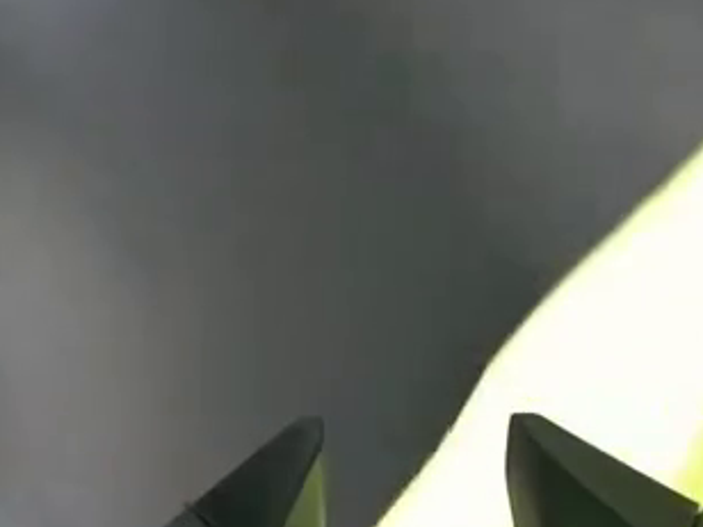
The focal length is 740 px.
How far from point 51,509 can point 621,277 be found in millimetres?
165

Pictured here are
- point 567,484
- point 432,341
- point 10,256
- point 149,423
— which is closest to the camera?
point 567,484

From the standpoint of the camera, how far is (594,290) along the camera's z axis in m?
0.142

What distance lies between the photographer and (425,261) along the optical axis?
16.4 centimetres

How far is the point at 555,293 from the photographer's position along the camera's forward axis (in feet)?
0.478

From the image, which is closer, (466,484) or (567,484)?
(567,484)

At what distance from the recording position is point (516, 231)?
0.156 meters

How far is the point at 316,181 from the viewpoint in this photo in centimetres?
17.7

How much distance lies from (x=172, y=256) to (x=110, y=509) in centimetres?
7.1

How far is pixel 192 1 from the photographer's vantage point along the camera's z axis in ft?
0.644

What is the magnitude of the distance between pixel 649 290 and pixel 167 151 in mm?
124

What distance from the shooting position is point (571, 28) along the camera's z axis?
6.05 inches

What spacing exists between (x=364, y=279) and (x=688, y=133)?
72 mm

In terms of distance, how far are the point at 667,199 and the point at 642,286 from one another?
0.017 meters

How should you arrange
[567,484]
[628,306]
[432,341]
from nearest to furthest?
[567,484] < [628,306] < [432,341]

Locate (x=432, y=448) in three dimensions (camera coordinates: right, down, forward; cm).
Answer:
(1.8, 4.0, 15.9)

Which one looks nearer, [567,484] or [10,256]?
[567,484]

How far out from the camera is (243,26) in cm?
18.9

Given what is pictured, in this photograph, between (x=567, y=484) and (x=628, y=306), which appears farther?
(x=628, y=306)

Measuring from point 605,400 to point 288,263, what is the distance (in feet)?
0.260

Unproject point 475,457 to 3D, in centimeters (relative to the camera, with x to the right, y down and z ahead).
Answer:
(2.5, 3.9, 14.5)

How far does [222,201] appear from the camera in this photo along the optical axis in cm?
18.7

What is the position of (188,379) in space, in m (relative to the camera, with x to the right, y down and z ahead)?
(-0.042, 0.030, 0.188)
